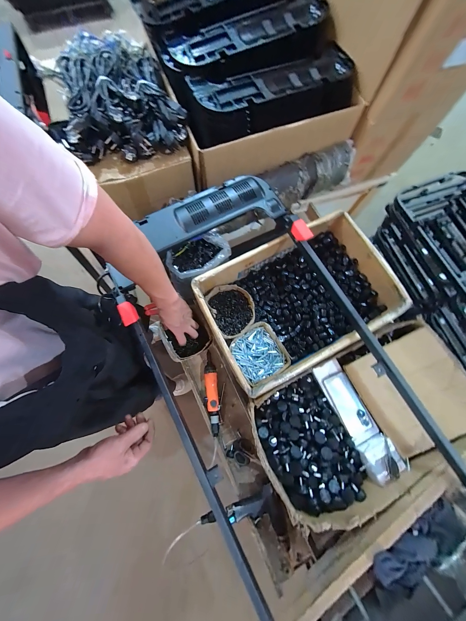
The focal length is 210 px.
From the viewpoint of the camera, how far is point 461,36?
19.27 inches

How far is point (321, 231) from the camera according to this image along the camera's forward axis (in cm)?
69.8

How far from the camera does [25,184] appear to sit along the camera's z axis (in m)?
0.20

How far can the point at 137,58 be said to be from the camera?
0.62 m

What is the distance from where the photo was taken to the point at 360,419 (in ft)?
1.90

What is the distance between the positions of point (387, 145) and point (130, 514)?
6.897ft

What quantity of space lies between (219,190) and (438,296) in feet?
3.72

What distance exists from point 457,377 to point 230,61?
1053mm

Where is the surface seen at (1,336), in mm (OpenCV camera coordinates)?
(-257, 29, 232)

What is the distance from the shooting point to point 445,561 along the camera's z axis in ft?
1.39

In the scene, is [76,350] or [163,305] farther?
[163,305]

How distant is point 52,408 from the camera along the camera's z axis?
32.2 cm

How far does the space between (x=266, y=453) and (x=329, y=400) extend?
0.23m

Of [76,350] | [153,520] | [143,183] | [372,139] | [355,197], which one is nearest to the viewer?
[76,350]

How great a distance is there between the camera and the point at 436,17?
1.526 ft

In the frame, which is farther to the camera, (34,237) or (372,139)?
(372,139)

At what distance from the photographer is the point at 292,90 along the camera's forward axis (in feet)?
1.93

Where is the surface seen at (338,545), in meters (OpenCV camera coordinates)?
(0.251, 0.561, 0.499)

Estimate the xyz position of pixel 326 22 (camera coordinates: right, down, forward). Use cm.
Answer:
(27.2, -84.3, 61.1)

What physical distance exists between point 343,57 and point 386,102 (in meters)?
0.18

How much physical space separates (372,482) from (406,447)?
0.415 feet

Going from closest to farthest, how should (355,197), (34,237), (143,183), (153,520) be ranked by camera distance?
(34,237) < (143,183) < (355,197) < (153,520)
